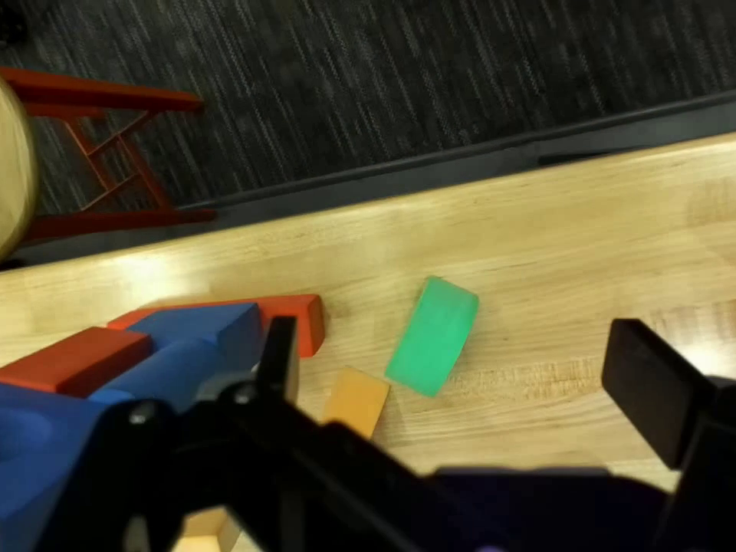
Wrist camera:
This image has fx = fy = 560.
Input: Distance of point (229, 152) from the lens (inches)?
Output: Depth: 54.4 inches.
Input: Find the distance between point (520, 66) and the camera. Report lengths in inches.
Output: About 49.5 inches.
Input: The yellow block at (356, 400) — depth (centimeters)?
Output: Looks like 41.2 centimeters.
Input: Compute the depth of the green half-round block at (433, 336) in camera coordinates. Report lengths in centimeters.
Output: I'd say 36.5 centimeters.
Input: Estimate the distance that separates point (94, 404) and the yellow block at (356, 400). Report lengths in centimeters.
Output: Best guess: 21.6 centimeters.
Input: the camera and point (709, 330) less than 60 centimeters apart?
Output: Yes
